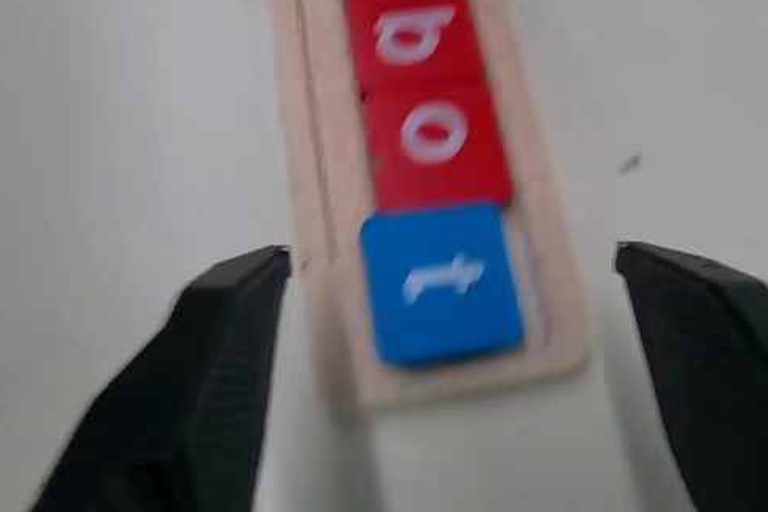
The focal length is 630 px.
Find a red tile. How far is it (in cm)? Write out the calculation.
Pixel: (412, 27)
Endpoints: (352, 41), (474, 26)
Size in the image = sqrt((474 - 352)^2 + (41 - 26)^2) = 123 px
Real size ≈ 3.0 cm
Distance = focal length * real size / size in the image = 630 * 3.0 / 123 = 15.4 cm
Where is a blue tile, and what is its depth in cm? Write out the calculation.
Pixel: (438, 266)
Endpoints: (431, 211), (453, 358)
Size in the image = sqrt((453 - 431)^2 + (358 - 211)^2) = 149 px
Real size ≈ 3.2 cm
Distance = focal length * real size / size in the image = 630 * 3.2 / 149 = 13.5 cm
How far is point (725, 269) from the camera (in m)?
0.08
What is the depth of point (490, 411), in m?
0.14
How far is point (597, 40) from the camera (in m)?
0.17
